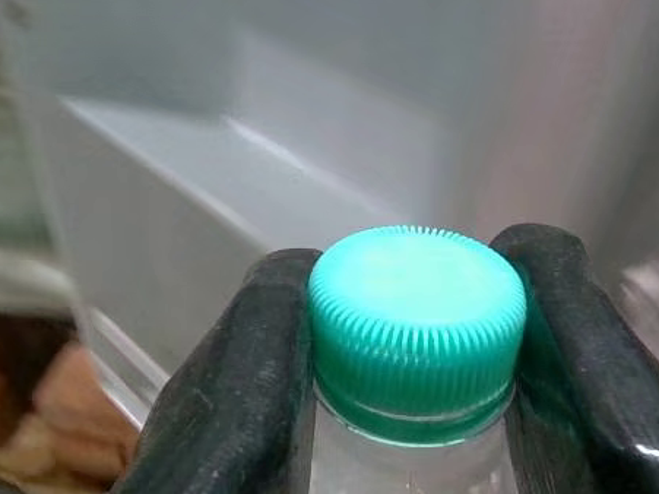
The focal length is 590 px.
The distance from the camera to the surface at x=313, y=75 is 33 cm.
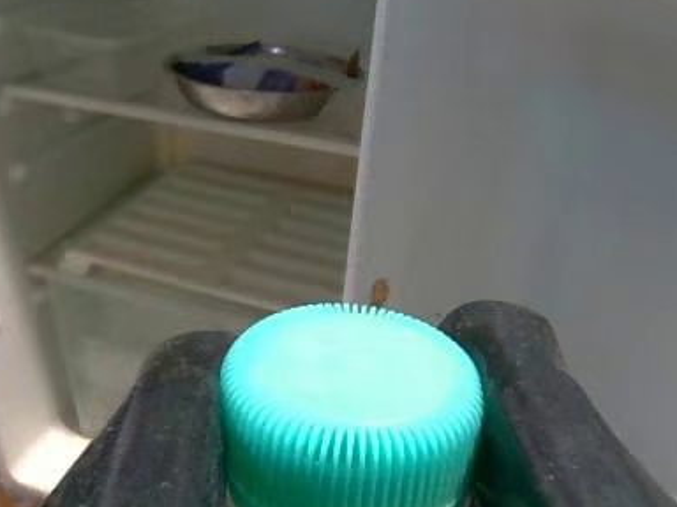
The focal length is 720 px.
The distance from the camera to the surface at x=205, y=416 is 7 cm.
